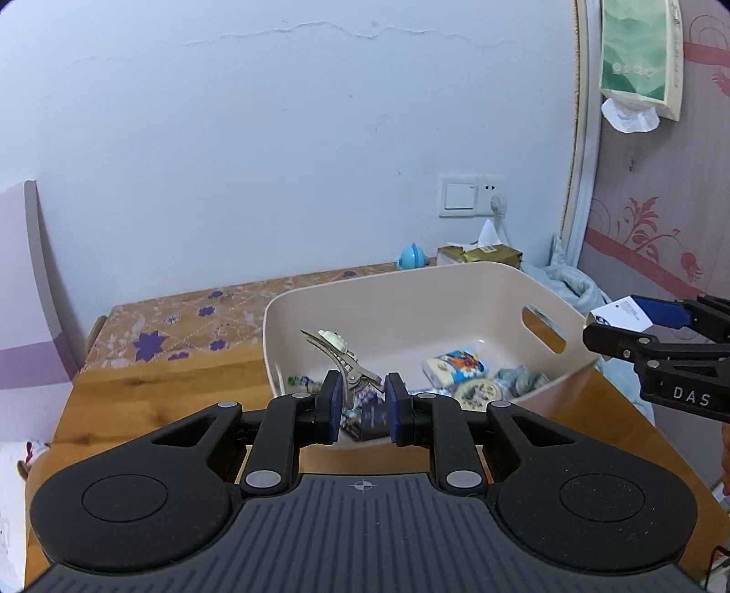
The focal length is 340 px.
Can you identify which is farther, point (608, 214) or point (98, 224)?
point (608, 214)

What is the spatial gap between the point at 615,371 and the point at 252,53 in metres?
0.832

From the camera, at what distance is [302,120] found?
0.507m

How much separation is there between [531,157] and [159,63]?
30.46 inches

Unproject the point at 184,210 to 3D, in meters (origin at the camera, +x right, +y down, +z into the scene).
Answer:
(-0.311, -0.152, 0.517)

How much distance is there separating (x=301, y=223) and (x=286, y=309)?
0.294 metres

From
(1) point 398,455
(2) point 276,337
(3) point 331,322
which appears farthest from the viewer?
(3) point 331,322

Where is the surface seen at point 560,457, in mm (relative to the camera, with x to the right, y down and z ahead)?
(44, 36, 61)

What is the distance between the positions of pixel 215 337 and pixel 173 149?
0.319m

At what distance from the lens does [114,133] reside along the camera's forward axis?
0.405 metres

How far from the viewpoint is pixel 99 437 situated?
0.947ft

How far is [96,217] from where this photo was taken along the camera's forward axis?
45.9 centimetres

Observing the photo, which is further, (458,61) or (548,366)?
(458,61)

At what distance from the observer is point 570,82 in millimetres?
589

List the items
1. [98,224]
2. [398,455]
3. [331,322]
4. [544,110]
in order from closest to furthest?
[398,455], [331,322], [98,224], [544,110]

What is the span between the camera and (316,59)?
0.459 metres

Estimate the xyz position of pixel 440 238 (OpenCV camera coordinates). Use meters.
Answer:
(0.163, -0.128, 0.700)

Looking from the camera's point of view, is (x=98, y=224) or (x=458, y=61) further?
(x=458, y=61)

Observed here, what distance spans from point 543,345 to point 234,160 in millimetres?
533

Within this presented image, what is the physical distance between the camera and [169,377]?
0.390m

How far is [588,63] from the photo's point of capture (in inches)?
21.28

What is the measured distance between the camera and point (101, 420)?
31.0cm

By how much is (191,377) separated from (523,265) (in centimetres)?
72.7
